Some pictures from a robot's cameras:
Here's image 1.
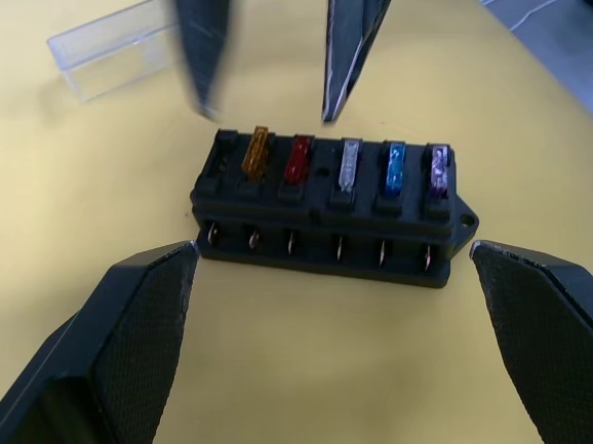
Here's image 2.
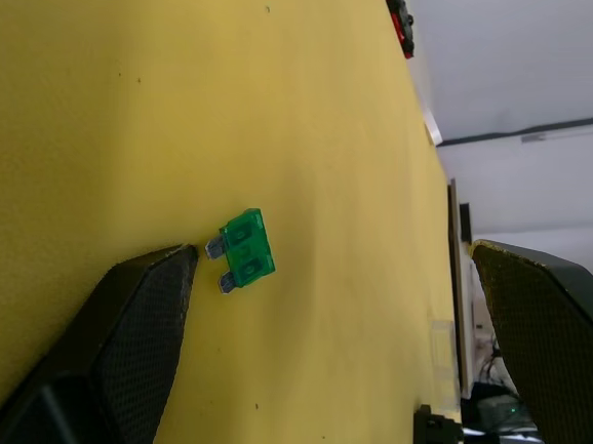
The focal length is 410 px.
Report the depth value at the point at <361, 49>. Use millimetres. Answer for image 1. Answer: About 100 millimetres.
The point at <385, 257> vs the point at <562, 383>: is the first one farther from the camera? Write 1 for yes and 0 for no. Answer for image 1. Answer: 1
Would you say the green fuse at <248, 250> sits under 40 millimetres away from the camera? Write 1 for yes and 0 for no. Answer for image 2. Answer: 0
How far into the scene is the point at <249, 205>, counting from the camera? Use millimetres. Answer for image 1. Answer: About 143 millimetres.
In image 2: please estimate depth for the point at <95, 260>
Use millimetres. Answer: About 78 millimetres.
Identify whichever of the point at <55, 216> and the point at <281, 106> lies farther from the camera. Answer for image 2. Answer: The point at <281, 106>.
